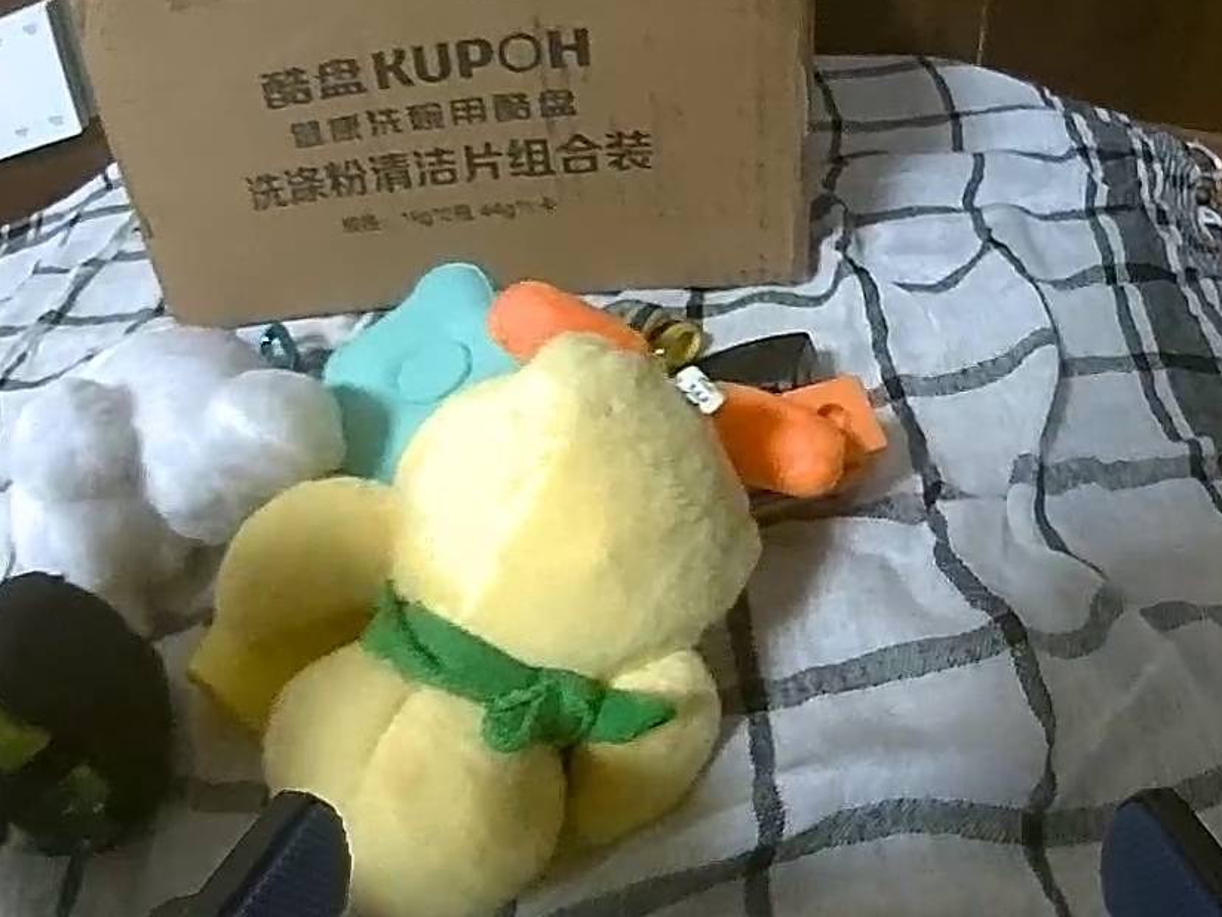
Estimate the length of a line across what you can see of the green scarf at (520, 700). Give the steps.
Real size: about 5.1 cm
Edge pixels: (362, 635), (623, 743)
Size in pixels = sqrt((623 - 362)^2 + (743 - 635)^2) = 282 px
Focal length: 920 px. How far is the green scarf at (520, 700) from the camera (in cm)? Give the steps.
Depth = focal length * real size / size in pixels = 920 * 5.1 / 282 = 16.6 cm
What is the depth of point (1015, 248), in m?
0.307
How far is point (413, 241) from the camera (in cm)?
27.5
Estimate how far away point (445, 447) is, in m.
0.155
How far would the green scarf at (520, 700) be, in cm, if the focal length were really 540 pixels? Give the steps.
Depth = focal length * real size / size in pixels = 540 * 5.1 / 282 = 9.8 cm
